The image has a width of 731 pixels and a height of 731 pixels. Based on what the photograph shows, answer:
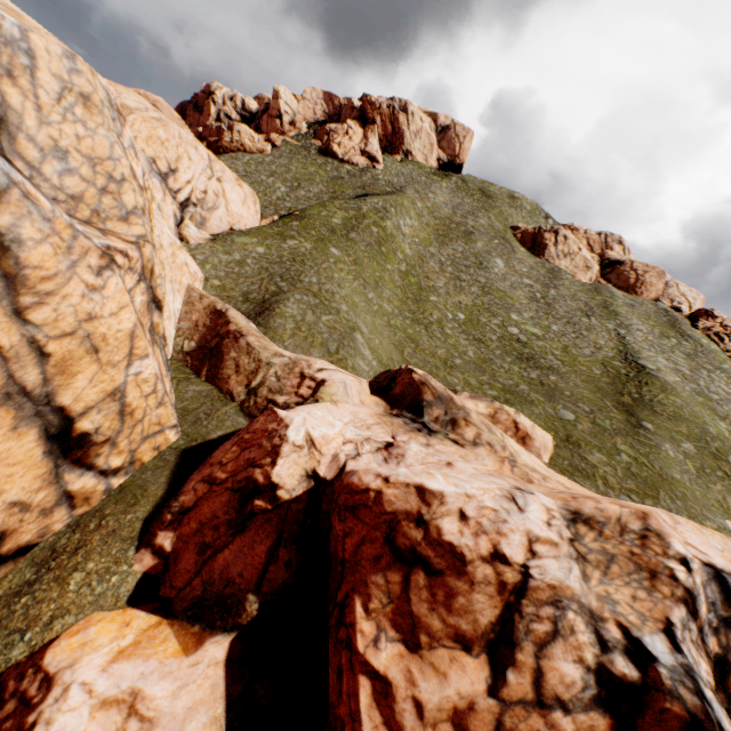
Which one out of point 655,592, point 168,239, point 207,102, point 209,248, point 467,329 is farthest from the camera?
point 207,102

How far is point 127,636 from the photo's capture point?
10023mm

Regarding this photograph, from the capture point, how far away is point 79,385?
36.8 ft

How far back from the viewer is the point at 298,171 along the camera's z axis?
62.1m

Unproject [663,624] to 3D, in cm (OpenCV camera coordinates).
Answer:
(735, 639, 902)

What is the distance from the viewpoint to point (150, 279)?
14250 mm

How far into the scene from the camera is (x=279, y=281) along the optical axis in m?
27.6

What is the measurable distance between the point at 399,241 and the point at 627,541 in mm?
38510

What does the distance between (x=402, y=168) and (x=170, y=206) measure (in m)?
57.8

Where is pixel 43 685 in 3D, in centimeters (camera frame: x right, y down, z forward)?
(-756, 753, 859)

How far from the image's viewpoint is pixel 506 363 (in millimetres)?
32750

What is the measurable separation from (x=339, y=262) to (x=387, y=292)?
5.46 metres

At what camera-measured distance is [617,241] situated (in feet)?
261

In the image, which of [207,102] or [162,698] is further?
[207,102]

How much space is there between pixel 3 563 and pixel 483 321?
3765 centimetres

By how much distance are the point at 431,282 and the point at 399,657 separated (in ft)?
123

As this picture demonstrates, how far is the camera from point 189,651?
9.87 meters

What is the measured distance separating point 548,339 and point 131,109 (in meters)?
39.8

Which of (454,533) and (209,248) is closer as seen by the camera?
(454,533)

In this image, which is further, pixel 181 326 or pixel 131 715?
pixel 181 326

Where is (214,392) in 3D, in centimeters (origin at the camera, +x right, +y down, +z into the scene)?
(-796, 141, 1923)

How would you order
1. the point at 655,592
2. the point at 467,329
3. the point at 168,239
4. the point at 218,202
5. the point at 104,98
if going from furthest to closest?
the point at 467,329, the point at 218,202, the point at 168,239, the point at 104,98, the point at 655,592

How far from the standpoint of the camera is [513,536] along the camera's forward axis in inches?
402
